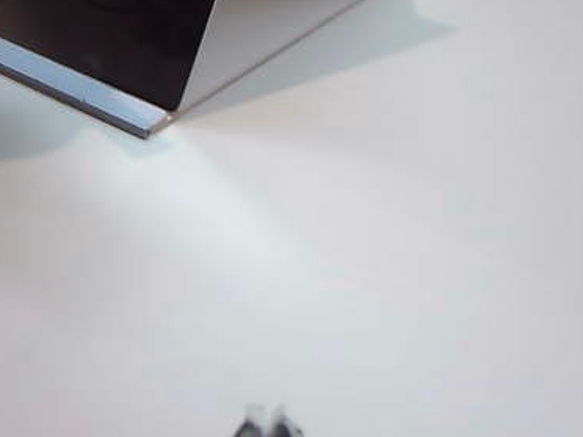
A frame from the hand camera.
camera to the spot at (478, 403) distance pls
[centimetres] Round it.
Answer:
That's 24 centimetres.
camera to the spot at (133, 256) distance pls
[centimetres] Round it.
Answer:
That's 30 centimetres.
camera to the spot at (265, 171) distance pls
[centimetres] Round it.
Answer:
That's 34 centimetres.
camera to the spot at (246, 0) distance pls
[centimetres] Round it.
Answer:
That's 48 centimetres.
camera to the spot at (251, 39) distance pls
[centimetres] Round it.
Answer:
That's 44 centimetres.
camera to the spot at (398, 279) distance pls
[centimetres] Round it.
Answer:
That's 28 centimetres.
